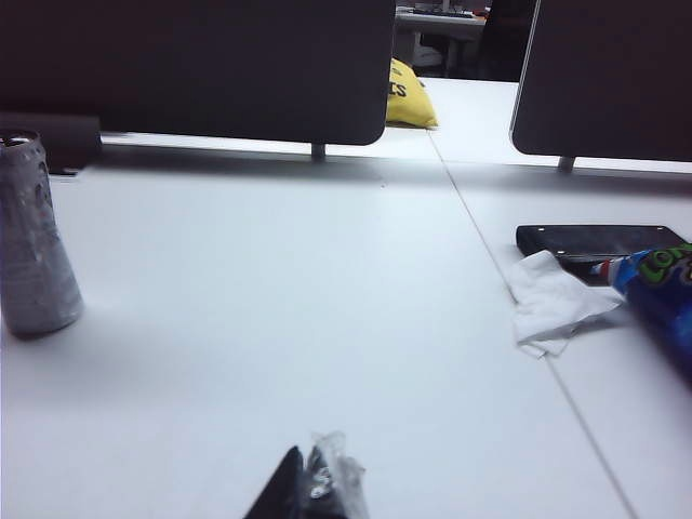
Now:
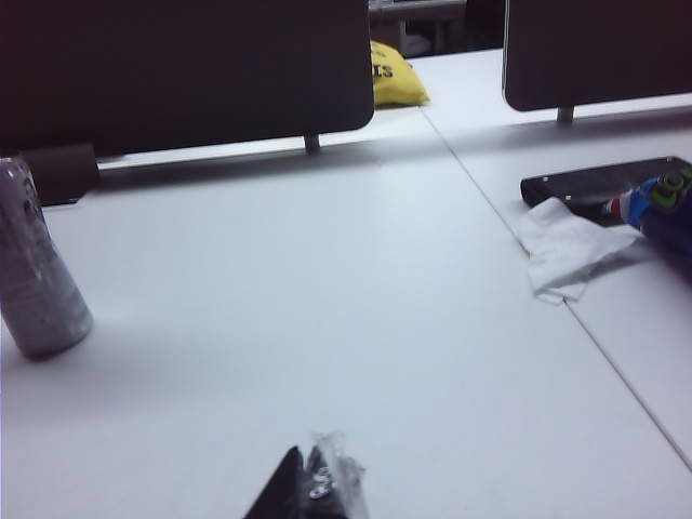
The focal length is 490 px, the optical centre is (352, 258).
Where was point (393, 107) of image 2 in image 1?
[401, 126]
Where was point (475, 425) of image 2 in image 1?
[448, 470]
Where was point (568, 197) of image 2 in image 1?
[560, 252]
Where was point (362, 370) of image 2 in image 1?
[346, 398]
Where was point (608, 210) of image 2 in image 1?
[596, 271]
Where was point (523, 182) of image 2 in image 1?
[519, 228]
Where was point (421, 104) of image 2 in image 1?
[428, 128]
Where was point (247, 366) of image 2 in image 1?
[233, 377]
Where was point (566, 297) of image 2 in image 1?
[547, 352]
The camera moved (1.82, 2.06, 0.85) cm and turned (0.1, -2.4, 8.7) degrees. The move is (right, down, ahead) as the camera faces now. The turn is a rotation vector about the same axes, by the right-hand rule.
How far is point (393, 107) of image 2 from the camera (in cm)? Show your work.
Match in image 1: (401, 126)
Lens distortion: small
With the camera's turn undone = (401, 126) rotated by (-0.1, 2.4, -8.7) degrees = (401, 119)
Disparity in y = 119 - 107 = 12 px
Pixels from centre = 119 - 258 = -139 px
Depth = (focal length * move down - pixels from centre * move ahead) / disparity = (490 * 2.06 - (-139) * 0.85) / 12 = (1009.4 - (-118.15)) / 12 = 1127.55 / 12 = 94.0 cm
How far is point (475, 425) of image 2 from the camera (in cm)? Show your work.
Match in image 1: (448, 470)
Lens distortion: small
With the camera's turn undone = (448, 470) rotated by (-0.1, 2.4, -8.7) degrees = (501, 455)
Disparity in y = 455 - 425 = 30 px
Pixels from centre = 455 - 258 = 197 px
Depth = (focal length * move down - pixels from centre * move ahead) / disparity = (490 * 2.06 - 197 * 0.85) / 30 = (1009.4 - 167.45) / 30 = 841.95 / 30 = 28.1 cm
